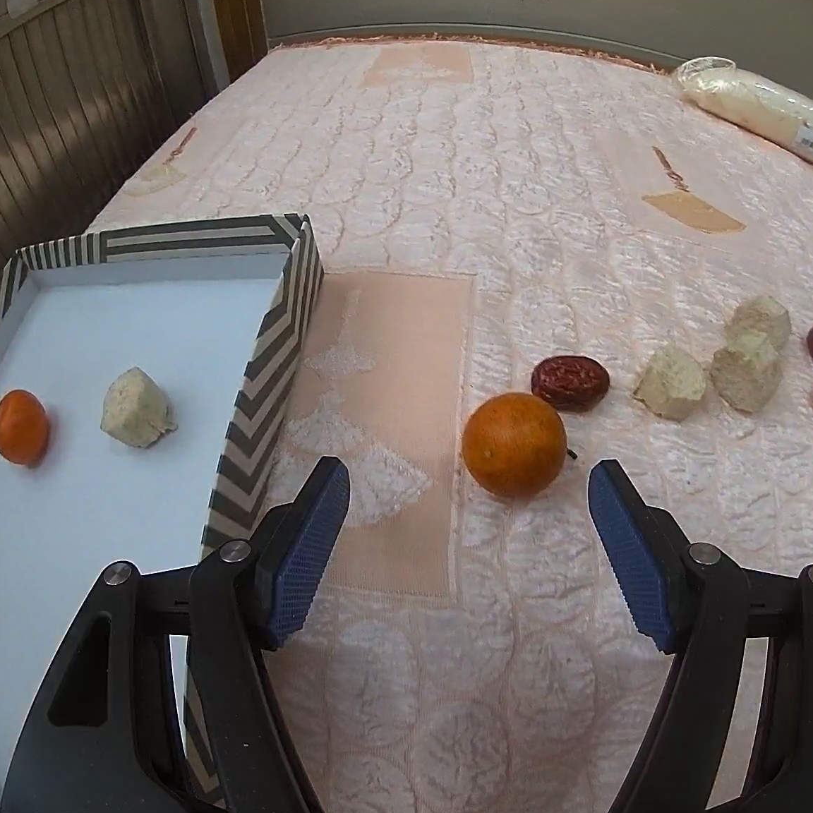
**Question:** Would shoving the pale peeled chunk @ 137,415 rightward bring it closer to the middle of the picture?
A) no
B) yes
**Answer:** B

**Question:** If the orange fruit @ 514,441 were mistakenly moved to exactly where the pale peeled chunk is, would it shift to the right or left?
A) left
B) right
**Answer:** A

